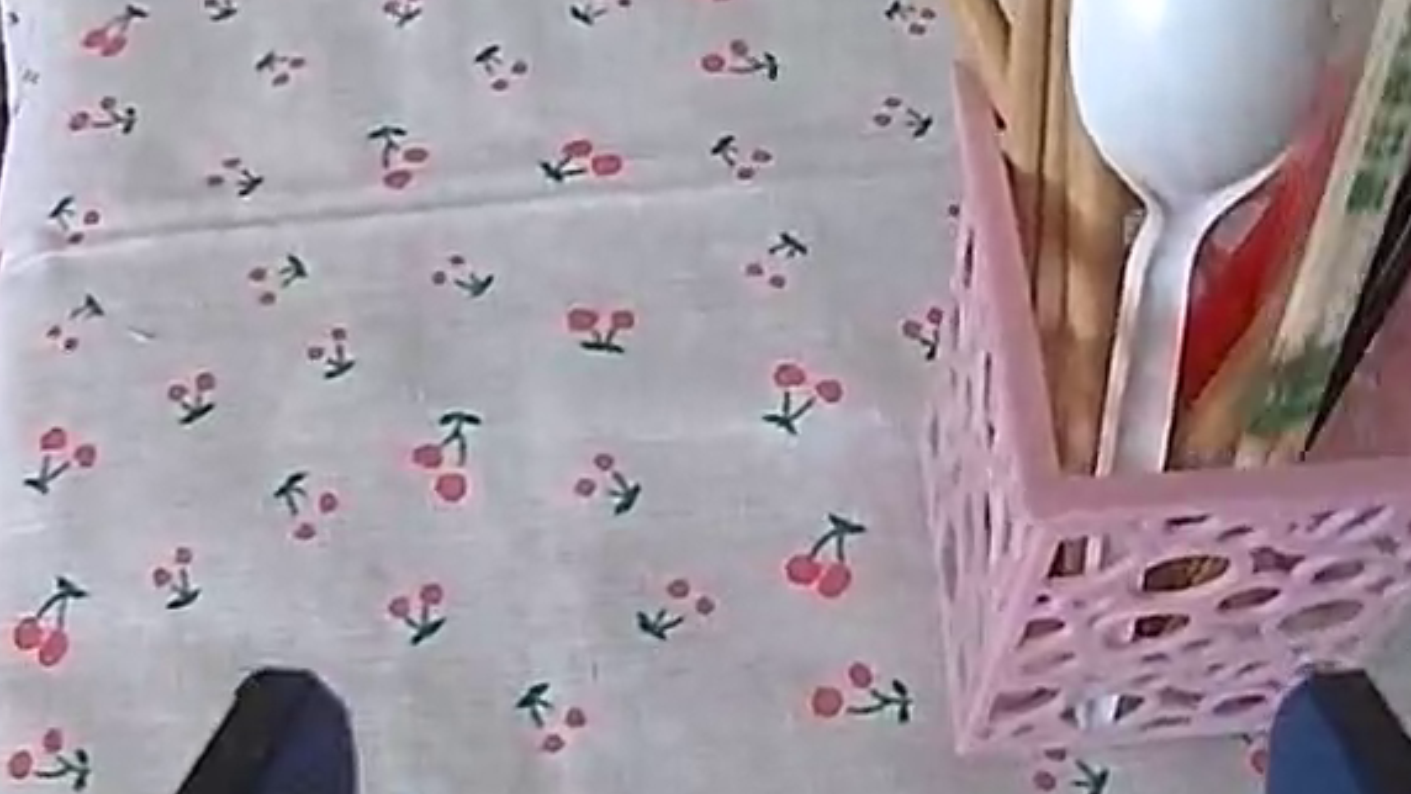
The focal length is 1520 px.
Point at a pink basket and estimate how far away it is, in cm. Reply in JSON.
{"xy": [1207, 597], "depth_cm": 21.2}
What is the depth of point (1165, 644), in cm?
22.7
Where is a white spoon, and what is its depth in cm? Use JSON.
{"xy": [1192, 28], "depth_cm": 16.1}
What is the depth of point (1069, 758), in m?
0.261
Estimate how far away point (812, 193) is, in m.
0.329
